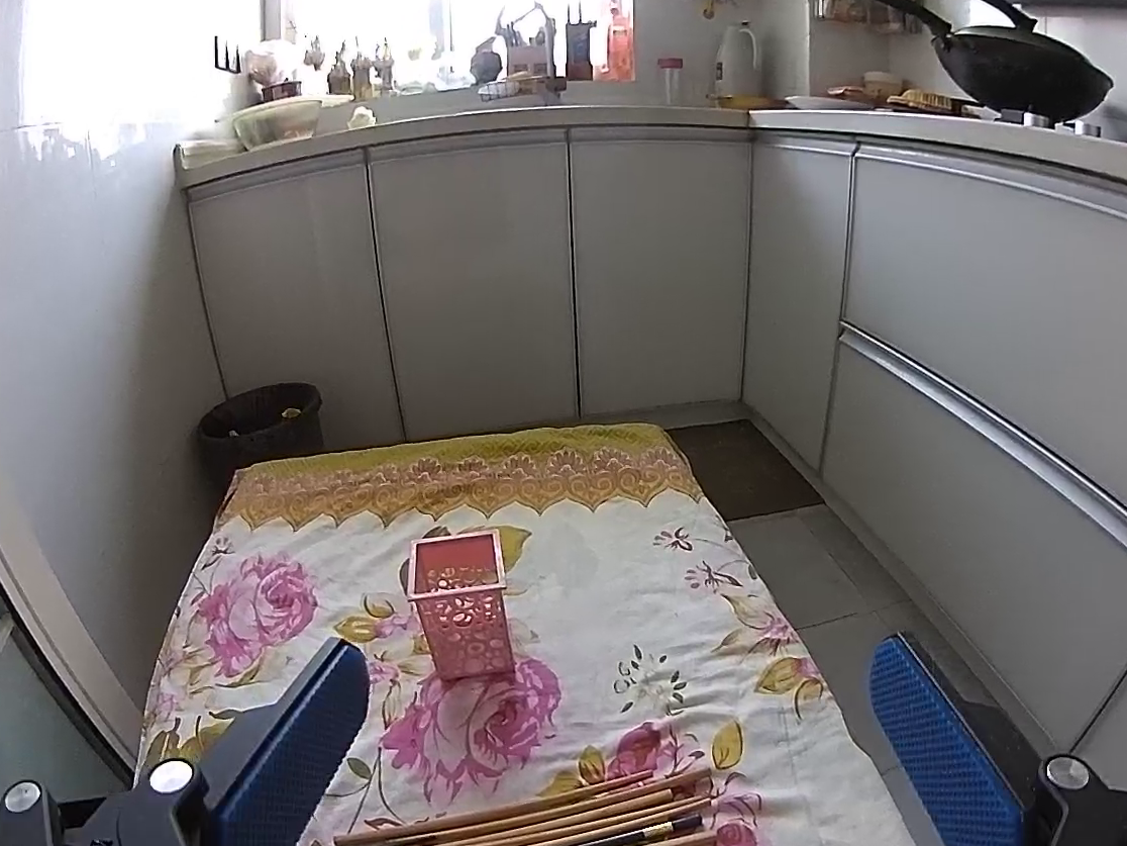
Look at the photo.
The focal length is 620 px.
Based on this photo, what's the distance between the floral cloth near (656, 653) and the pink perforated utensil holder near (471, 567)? Roughly 18 cm in a straight line.
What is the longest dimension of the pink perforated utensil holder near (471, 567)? Estimated 12 cm.
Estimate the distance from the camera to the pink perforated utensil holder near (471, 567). Roughly 52 cm from the viewpoint.
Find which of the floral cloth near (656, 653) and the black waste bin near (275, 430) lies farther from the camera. It's the black waste bin.
